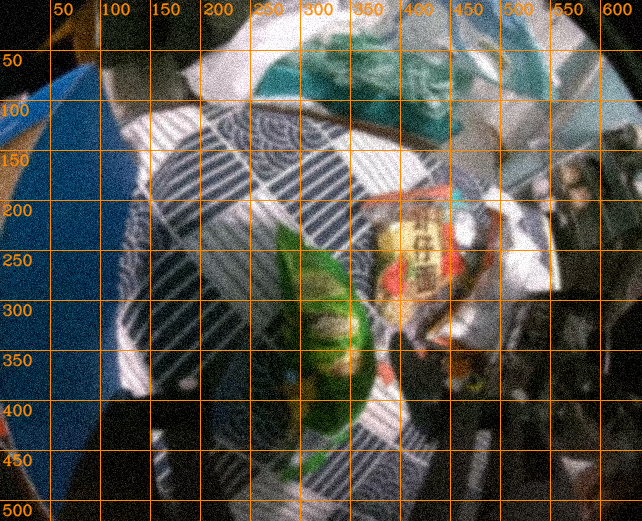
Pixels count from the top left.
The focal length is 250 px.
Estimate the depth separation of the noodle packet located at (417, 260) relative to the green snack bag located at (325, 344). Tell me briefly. Around 7.7 centimeters, I think.
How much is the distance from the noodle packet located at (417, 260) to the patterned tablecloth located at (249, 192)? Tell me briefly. 13.8 centimeters or so.
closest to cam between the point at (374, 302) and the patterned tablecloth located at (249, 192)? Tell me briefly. That would be the patterned tablecloth located at (249, 192).
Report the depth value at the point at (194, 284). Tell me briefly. 13.6 centimeters from the camera.
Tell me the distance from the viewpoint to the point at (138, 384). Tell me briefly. Close to 11.1 centimeters.
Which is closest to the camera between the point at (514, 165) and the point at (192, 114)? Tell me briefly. The point at (192, 114), by the look of it.
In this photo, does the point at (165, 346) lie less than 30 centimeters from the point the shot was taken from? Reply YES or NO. YES
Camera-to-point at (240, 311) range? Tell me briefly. Looks like 14.7 centimeters.
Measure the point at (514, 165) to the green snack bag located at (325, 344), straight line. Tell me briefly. It's about 136.2 centimeters.
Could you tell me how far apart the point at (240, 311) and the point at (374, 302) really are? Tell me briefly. They're about 10.3 centimeters apart.
